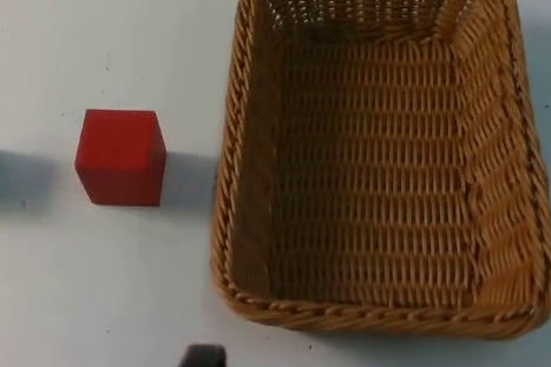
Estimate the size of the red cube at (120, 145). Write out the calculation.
Real span: about 6.7 cm
Opposite edges: (119, 205), (122, 112)
Apparent span = sqrt((122 - 119)^2 + (205 - 112)^2) = 93 px
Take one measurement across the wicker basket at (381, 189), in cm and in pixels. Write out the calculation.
Real span: about 19.9 cm
Opposite edges: (224, 137), (539, 151)
Apparent span = sqrt((539 - 224)^2 + (151 - 137)^2) = 315 px
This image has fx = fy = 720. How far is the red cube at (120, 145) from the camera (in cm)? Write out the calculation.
Depth = focal length * real span / apparent span = 720 * 6.7 / 93 = 51.9 cm
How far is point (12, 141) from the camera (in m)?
0.557
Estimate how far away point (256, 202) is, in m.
0.485
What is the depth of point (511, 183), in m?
0.460
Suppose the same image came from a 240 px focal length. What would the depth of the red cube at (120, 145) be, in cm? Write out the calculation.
Depth = focal length * real span / apparent span = 240 * 6.7 / 93 = 17.3 cm
